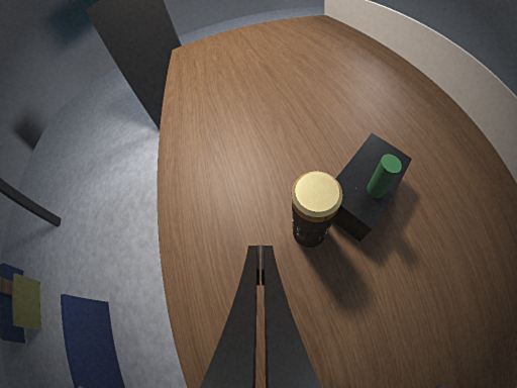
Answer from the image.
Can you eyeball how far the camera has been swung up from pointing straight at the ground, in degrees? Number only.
30
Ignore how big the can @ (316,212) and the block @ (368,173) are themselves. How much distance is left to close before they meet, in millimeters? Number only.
12
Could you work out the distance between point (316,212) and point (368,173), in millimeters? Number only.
149
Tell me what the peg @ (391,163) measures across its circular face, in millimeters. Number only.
28
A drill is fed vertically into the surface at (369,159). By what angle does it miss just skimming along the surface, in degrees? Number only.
90
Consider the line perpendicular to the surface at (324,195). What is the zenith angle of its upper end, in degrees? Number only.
0
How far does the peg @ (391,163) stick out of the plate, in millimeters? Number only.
65
